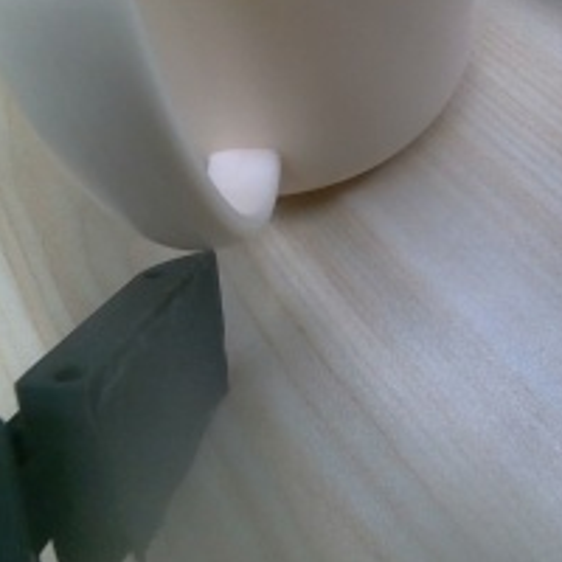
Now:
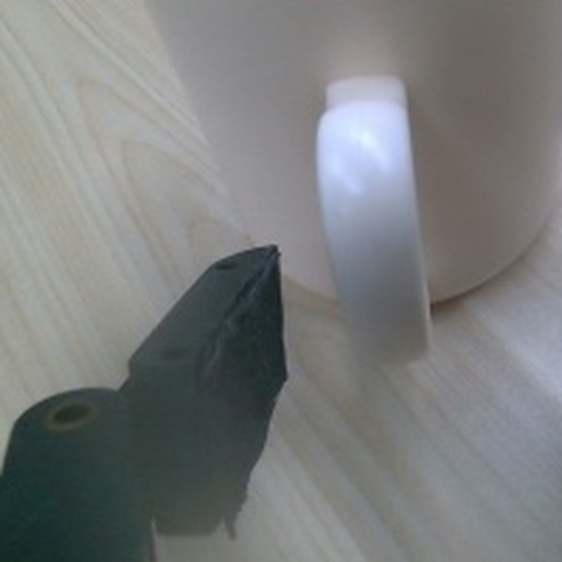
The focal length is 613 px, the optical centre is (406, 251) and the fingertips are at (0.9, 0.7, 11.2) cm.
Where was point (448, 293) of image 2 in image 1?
[319, 183]
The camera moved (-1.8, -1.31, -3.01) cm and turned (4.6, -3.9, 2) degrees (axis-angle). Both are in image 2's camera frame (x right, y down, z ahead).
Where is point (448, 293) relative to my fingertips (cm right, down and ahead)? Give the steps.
Match in image 1: (319, 183)
Lens distortion: small
With the camera's turn undone = (319, 183) rotated by (-4.6, 3.9, -2) degrees = (360, 235)
Shift in x = 360 − 448 = -88 px
Pixels from centre = 360 − 406 = -46 px
Depth = (focal length × move right − pixels from centre × move ahead) / shift = (613 × (-1.8) − (-46) × (-3.01)) / (-88) = (-1103.4 − 138.46) / (-88) = -1241.86 / (-88) = 14.1 cm
Right of the camera = (x − centre x) × depth / focal length = (448 − 406) × 14.1 / 613 = 1.0 cm
Down from the camera = (y − centre y) × depth / focal length = (293 − 251) × 14.1 / 613 = 1.0 cm
Offset = (right, down, depth) − fingertips = (1.0, 1.0, 14.1) − (0.9, 0.7, 11.2) = (0.1, 0.3, 2.9) cm
Between the fingers? no
